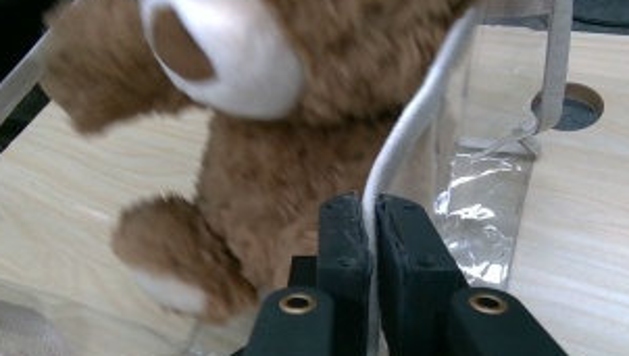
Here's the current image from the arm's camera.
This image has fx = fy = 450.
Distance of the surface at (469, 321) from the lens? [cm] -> 6.7 cm
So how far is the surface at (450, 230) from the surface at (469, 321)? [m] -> 0.248 m
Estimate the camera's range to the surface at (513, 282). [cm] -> 27.4 cm
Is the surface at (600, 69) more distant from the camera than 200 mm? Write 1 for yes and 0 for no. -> 1
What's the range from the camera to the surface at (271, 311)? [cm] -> 7.1 cm
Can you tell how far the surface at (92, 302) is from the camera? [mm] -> 361 mm
